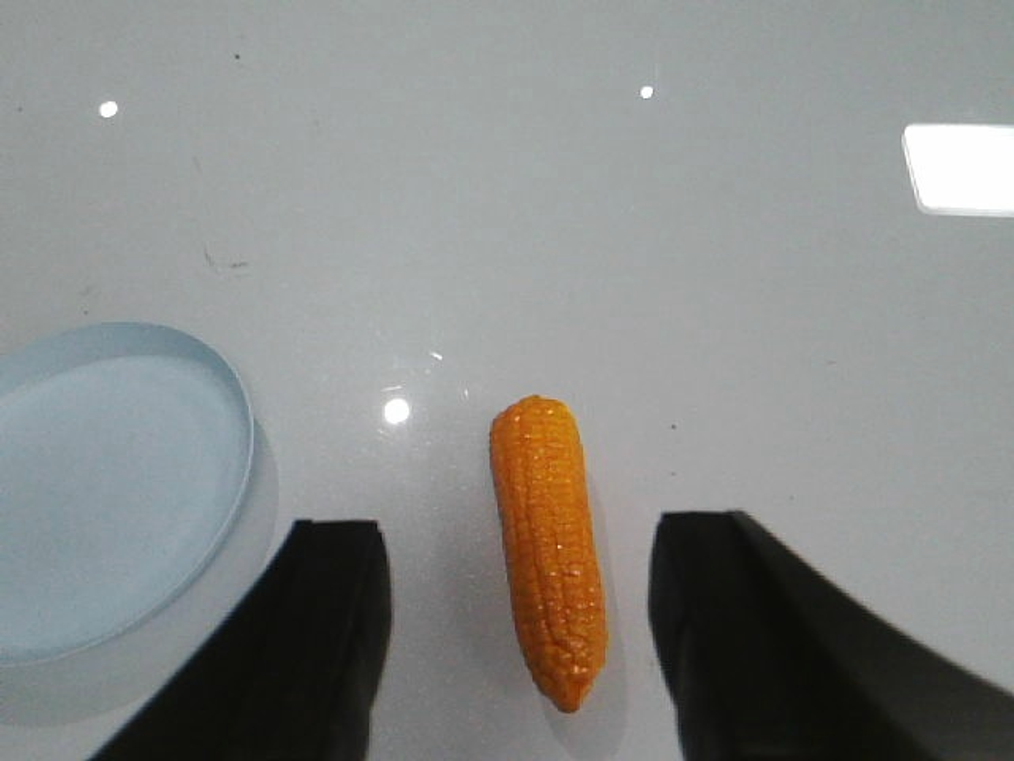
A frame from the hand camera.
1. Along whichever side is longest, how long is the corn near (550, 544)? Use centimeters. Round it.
close to 14 centimeters
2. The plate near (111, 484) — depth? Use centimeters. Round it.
40 centimeters or so.
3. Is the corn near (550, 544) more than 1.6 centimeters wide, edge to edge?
yes
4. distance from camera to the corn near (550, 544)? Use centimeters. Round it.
About 33 centimeters.
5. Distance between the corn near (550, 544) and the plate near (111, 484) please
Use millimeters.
Roughly 233 millimeters.
